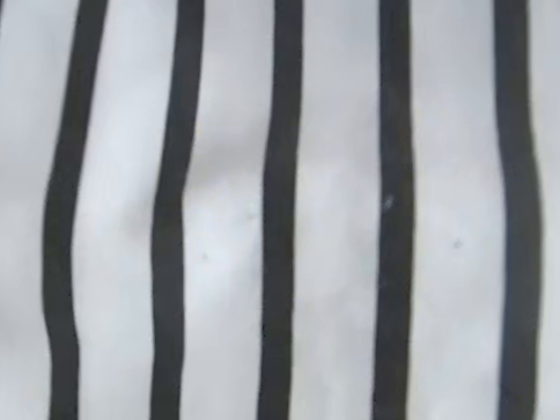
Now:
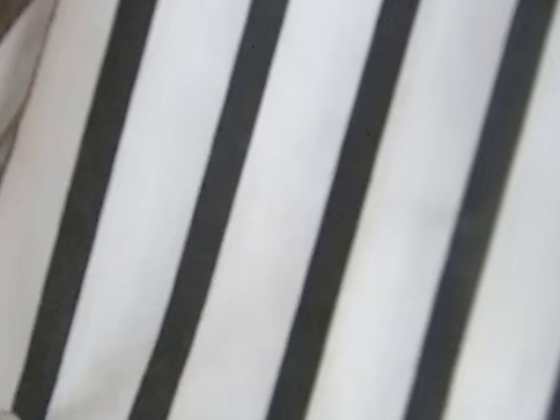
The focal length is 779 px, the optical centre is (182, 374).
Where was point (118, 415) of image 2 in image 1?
out of view
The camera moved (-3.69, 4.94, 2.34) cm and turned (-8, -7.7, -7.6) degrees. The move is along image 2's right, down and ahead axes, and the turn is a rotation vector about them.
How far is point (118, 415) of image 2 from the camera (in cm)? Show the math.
In image 1: out of view, so can't triangulate
Depth ≈ 11.2 cm
